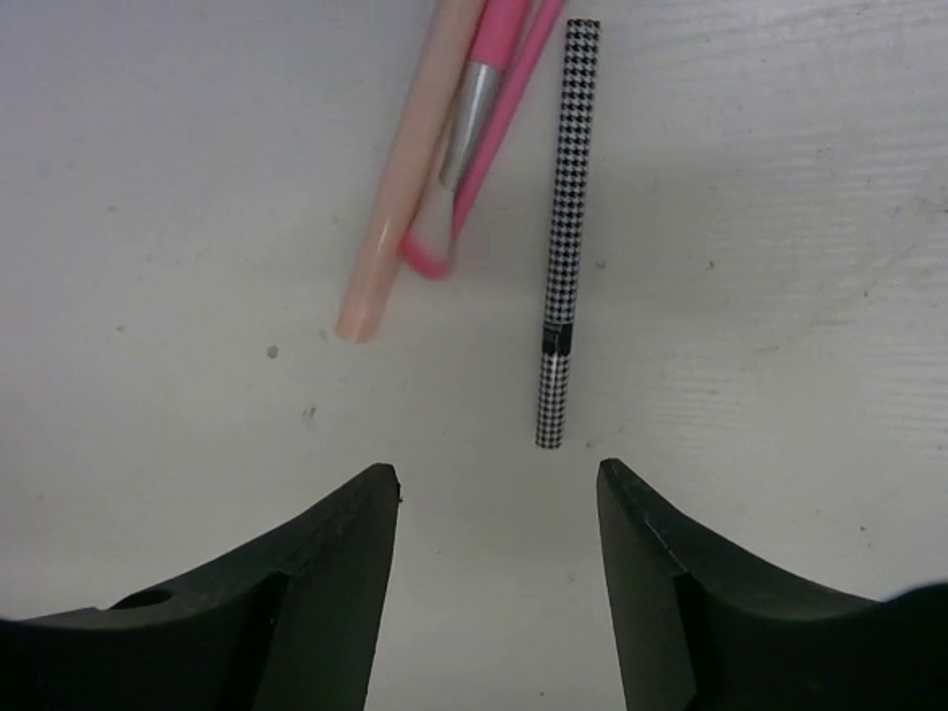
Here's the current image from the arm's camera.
Q1. Q: how far are the fingertips from the pink pencil near (524, 68)?
A1. 0.11 m.

Q2. The gripper tips — how far from the pale beige pencil near (453, 28)?
A2. 0.12 m.

